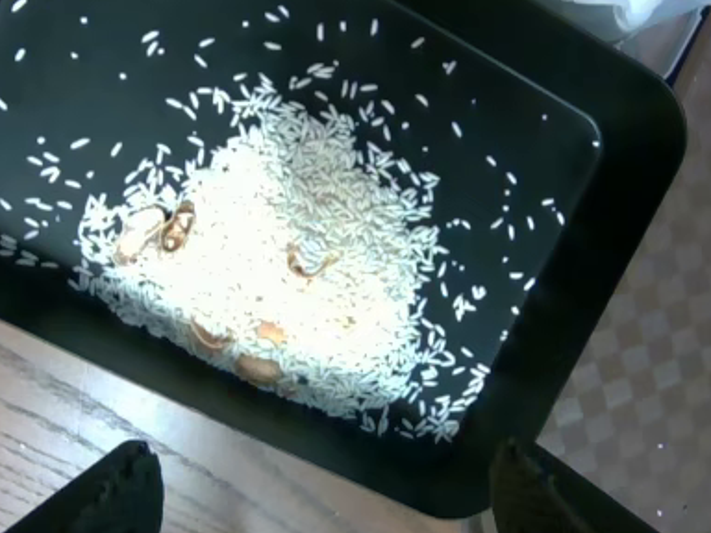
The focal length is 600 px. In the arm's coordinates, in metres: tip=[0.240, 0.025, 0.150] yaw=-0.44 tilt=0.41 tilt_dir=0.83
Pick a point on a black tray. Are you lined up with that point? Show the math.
Black tray: pixel (610, 106)
Where the gripper would land: (271, 316)
Error right in the picture ~ 0.137 m
Error up in the picture ~ 0.087 m
Picture right, in the arm's axes = (cos(yaw), sin(yaw)) = (cos(-0.44), sin(-0.44)) = (0.905, -0.426)
Picture up, in the arm's axes = (-sin(yaw), cos(yaw)) = (0.426, 0.905)
Move = error right * picture right + error up * picture up = 0.137 * (0.905, -0.426) + 0.087 * (0.426, 0.905) = (0.161, 0.020) m
Goal = tip + move = (0.240, 0.025) + (0.161, 0.020) = (0.401, 0.045) m
Length of the move = sqrt(0.161**2 + 0.020**2) = 0.162 m
Lined up (within 0.02 m)? 0.162 >= 0.02, so no
